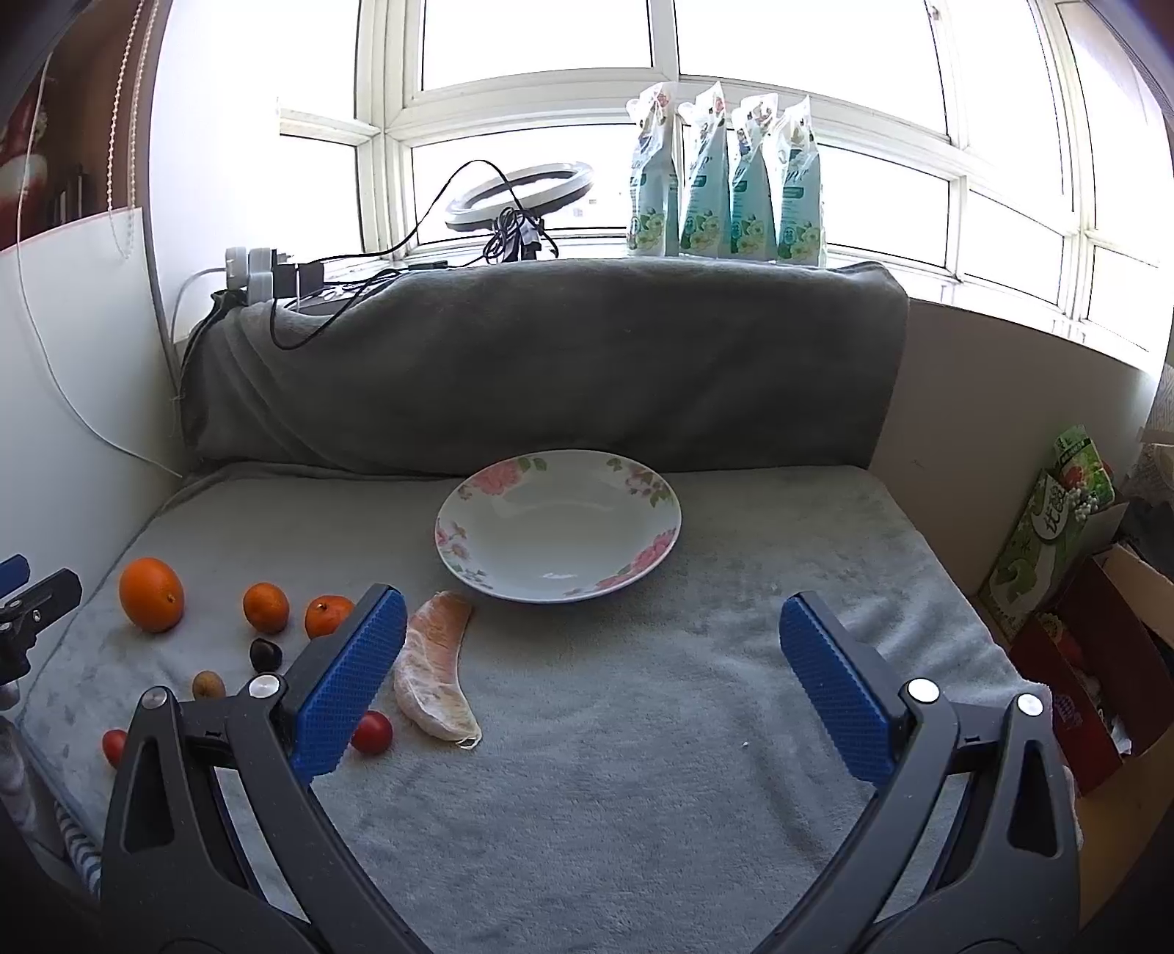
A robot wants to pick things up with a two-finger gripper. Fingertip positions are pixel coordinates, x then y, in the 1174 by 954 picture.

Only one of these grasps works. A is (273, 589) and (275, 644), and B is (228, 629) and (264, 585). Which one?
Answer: A

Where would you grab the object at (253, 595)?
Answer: [[249, 638], [285, 591]]

